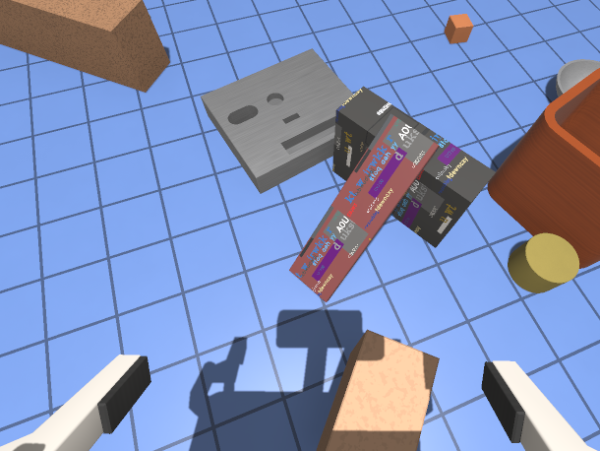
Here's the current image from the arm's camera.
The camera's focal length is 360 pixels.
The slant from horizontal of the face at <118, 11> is 0 deg.
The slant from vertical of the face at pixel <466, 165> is 90 deg.
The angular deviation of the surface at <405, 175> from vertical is 50 deg.
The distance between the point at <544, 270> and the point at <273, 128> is 0.275 m.
